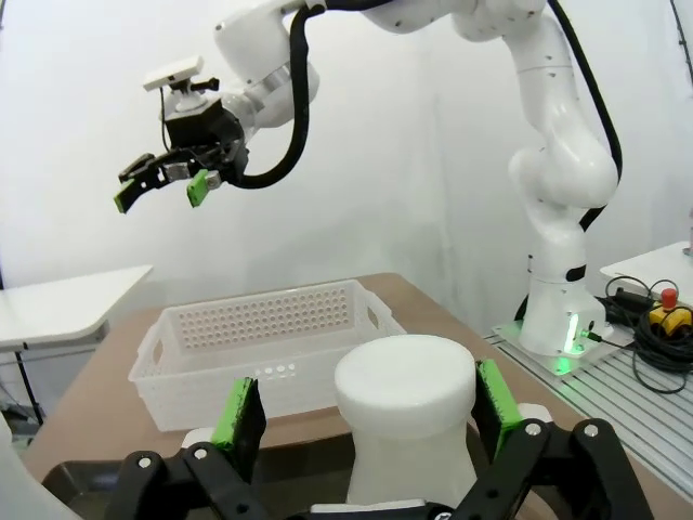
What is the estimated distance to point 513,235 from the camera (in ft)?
5.09

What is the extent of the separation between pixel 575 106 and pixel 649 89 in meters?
1.60

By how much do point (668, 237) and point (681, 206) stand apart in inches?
8.72

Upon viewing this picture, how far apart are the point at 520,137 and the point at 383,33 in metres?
0.69

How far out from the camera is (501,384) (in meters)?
0.12

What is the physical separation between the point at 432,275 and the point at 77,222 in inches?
52.55

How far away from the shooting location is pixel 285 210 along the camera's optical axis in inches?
51.43

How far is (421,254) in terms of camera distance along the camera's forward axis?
4.828 ft

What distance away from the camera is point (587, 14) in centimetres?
128.0

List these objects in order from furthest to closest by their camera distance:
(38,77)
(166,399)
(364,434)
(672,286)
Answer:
(38,77) > (672,286) > (166,399) > (364,434)

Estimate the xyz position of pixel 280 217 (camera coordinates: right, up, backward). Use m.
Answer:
(-0.219, 0.163, -1.307)

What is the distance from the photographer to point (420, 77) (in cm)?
131.4

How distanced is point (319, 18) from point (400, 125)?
48.3 centimetres

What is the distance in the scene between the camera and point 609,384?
1.860 ft

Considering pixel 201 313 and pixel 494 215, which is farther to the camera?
pixel 494 215

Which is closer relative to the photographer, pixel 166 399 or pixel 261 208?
pixel 166 399

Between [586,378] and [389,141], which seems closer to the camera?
[586,378]

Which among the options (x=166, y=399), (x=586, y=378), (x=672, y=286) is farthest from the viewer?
(x=672, y=286)

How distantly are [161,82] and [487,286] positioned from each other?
1481 millimetres

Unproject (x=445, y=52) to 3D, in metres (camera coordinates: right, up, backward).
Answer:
(0.379, 0.809, -1.309)

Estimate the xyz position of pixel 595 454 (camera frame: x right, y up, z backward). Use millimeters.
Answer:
(63, -48, -77)

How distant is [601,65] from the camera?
1.35 metres

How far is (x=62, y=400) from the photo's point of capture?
402 mm
